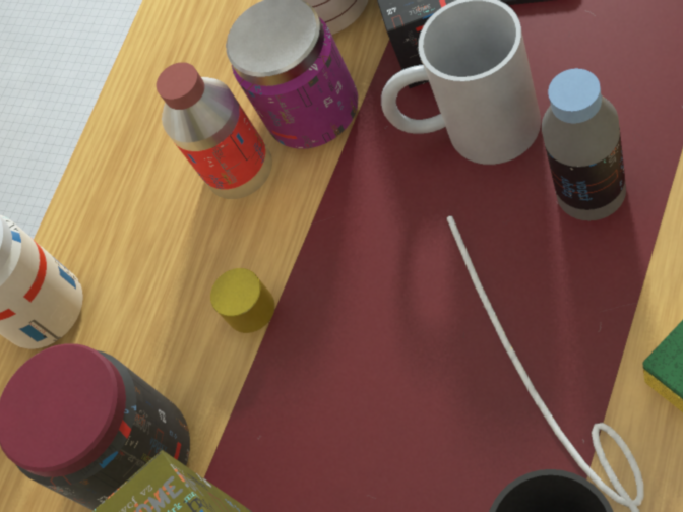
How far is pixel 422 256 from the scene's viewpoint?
0.743 metres

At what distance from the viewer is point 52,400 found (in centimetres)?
64.9

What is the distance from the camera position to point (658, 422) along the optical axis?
2.118ft

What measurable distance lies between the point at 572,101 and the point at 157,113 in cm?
37.9

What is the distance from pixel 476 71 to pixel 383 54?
0.095 m

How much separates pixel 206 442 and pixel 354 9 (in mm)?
354

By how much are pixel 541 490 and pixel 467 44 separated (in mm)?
326

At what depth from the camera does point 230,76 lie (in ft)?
2.848

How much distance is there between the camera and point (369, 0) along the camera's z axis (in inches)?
33.96

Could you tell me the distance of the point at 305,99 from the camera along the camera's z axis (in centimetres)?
75.5

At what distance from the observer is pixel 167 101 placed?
0.725 metres

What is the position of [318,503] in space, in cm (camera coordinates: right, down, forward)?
(-1.5, 15.8, 68.4)

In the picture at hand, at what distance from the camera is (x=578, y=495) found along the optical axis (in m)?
0.551

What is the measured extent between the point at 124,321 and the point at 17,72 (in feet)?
4.415

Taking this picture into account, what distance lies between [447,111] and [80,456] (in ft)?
1.059

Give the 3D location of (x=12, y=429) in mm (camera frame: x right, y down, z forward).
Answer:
(-197, 104, 648)

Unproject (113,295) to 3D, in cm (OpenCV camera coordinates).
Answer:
(-17.0, 2.9, 80.4)

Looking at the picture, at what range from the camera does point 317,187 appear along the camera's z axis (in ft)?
2.608
